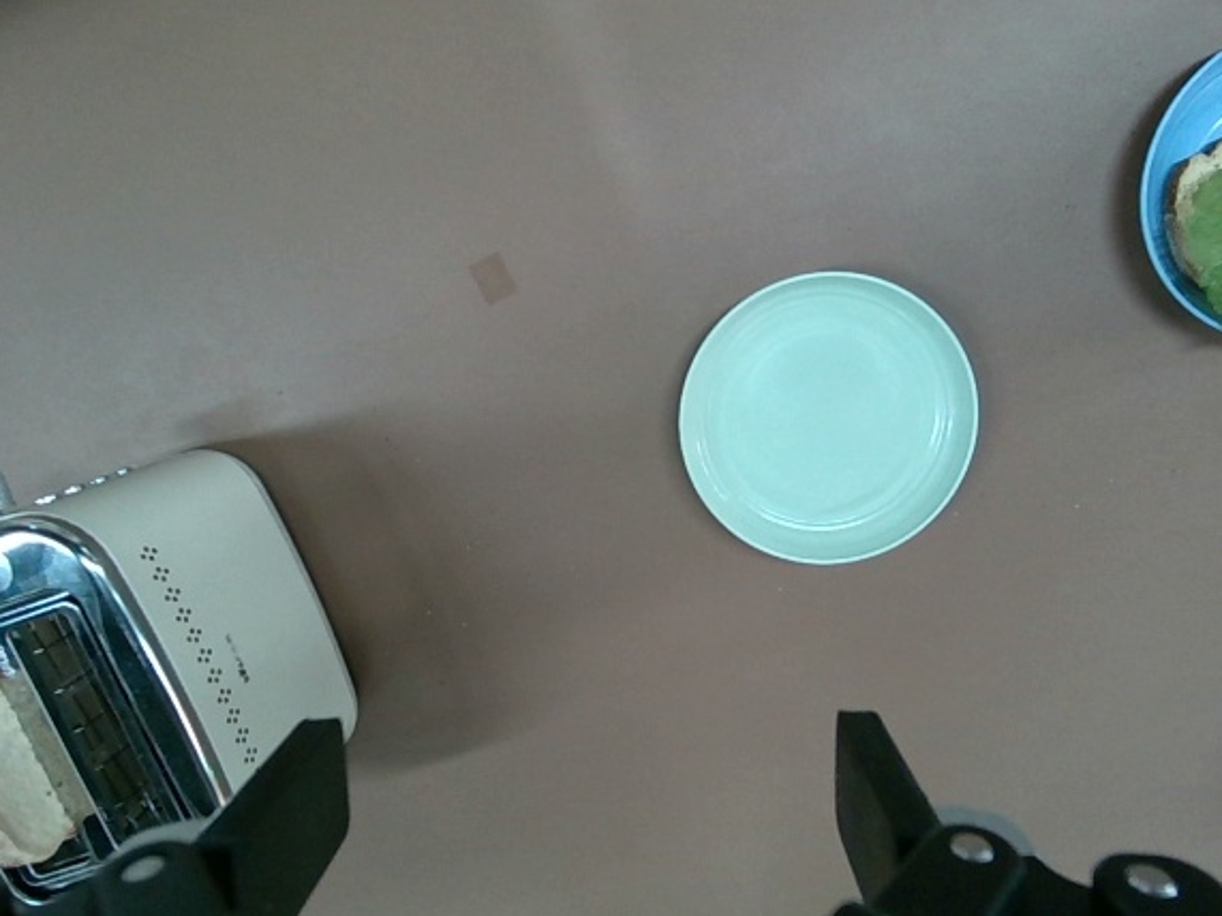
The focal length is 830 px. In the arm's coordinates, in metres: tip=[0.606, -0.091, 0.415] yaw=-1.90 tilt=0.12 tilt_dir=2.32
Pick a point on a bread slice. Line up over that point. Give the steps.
Bread slice: at (5, 765)
Going straight down, the gripper lands at: (669, 389)
Gap right in the image ≈ -0.339 m
Gap up in the image ≈ -0.158 m
Image right, in the arm's axes = (cos(yaw), sin(yaw)) = (cos(-1.90), sin(-1.90)) = (-0.323, -0.946)
Image up, in the arm's axes = (-sin(yaw), cos(yaw)) = (0.946, -0.323)
Move = gap right × image right + gap up × image up = -0.339 × (-0.323, -0.946) + (-0.158) × (0.946, -0.323) = (-0.040, 0.372) m
Goal = tip + move = (0.606, -0.091) + (-0.040, 0.372) = (0.566, 0.281) m
Distance to move = √((-0.040)² + 0.372²) = 0.374 m
Lined up to begin with (within 0.02 m)? 0.374 ≥ 0.02, so no
